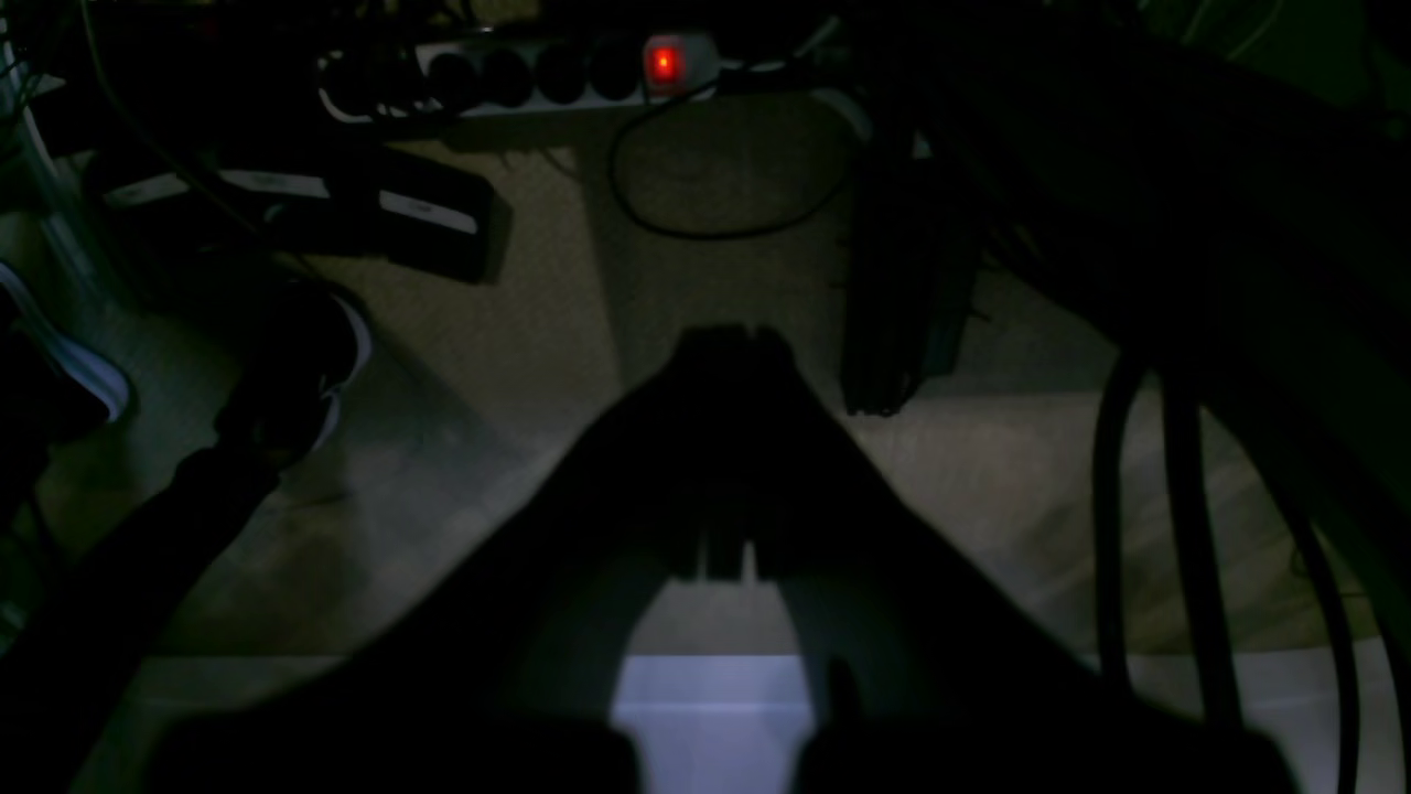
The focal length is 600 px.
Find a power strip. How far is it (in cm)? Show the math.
Location: (518, 76)
Edge pixels: (319, 87), (720, 62)
Size in pixels = sqrt((720 - 319)**2 + (87 - 62)**2) = 402 px
Actual size ~ 30.3 cm
Distance = focal length * actual size / size in pixels = 600 * 30.3 / 402 = 45.2 cm
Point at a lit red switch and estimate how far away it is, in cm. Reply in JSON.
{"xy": [665, 64], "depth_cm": 43.7}
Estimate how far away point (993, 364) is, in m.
0.75
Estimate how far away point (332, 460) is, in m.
0.86
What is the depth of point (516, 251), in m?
0.63
